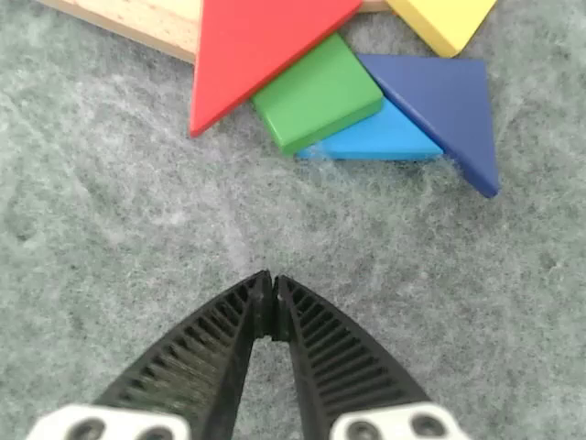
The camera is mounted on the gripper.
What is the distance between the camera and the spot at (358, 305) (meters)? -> approximately 0.140 m
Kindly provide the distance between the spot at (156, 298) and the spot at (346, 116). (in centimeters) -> approximately 8.5 cm
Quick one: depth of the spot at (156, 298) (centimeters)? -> approximately 13.4 cm
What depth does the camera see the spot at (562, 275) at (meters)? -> approximately 0.145 m
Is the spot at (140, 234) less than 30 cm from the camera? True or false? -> true
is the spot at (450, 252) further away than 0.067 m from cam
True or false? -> true
